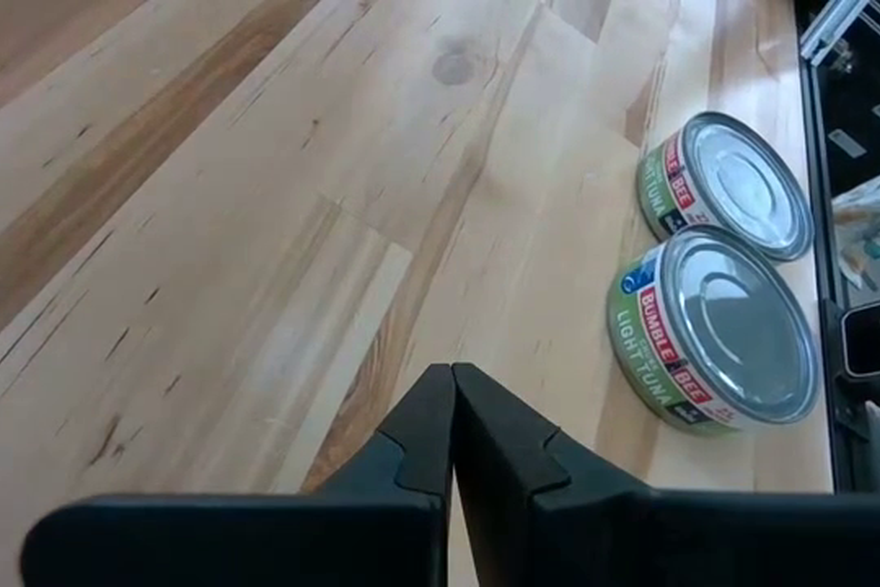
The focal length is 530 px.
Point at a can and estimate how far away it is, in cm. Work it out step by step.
Location: (706, 320)
Edges: (663, 244), (755, 427)
Apparent size = √((755 − 663)² + (427 − 244)²) = 205 px
True size ≈ 7.7 cm
Distance from the camera = focal length × true size ÷ apparent size = 530 × 7.7 ÷ 205 = 19.9 cm
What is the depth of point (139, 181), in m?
0.166
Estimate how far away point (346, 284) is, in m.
0.182
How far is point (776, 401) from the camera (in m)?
0.200
